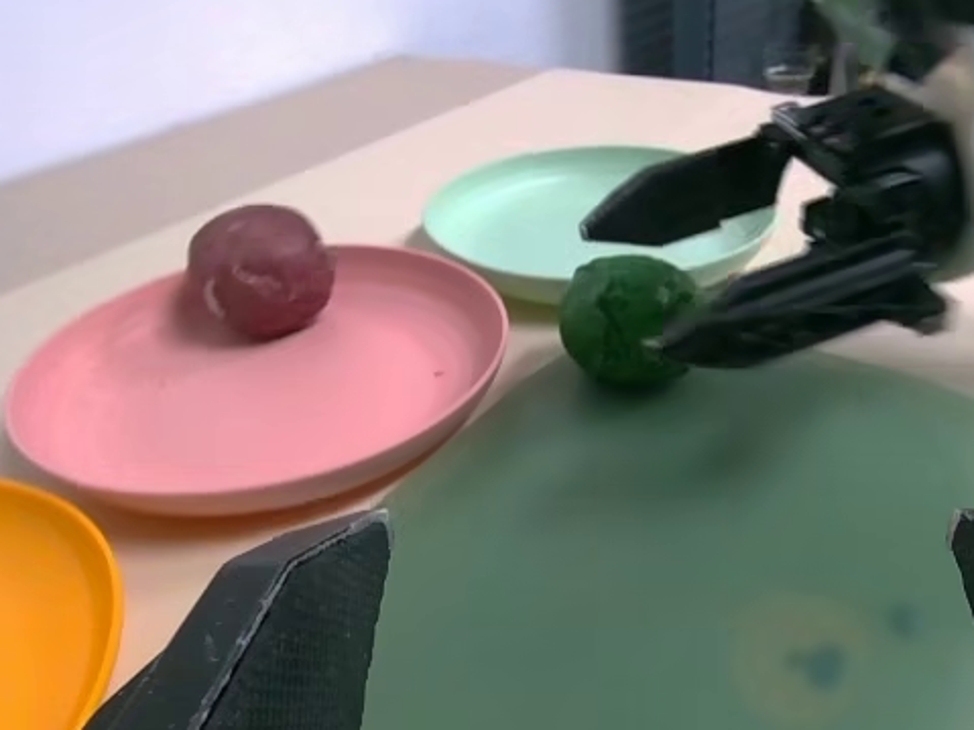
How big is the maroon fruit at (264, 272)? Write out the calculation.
True size ≈ 6.2 cm
Endpoints: (188, 272), (334, 272)
Size in the image = 334 - 188 = 146 px
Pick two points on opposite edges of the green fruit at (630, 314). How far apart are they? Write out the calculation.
True size ≈ 5.1 cm
Endpoints: (630, 257), (630, 387)
Size in the image = 387 - 257 = 130 px
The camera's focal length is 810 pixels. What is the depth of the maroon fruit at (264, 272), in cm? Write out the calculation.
Distance = focal length · true size / size in the image = 810 · 6.2 / 146 = 34.4 cm
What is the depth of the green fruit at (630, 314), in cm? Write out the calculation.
Distance = focal length · true size / size in the image = 810 · 5.1 / 130 = 31.8 cm
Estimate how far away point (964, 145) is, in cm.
23.4
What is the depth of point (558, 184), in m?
0.511
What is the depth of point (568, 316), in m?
0.320
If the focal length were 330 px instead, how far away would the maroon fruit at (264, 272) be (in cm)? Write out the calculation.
Distance = focal length · true size / size in the image = 330 · 6.2 / 146 = 14.0 cm
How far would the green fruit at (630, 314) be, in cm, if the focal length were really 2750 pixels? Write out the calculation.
Distance = focal length · true size / size in the image = 2750 · 5.1 / 130 = 107.9 cm
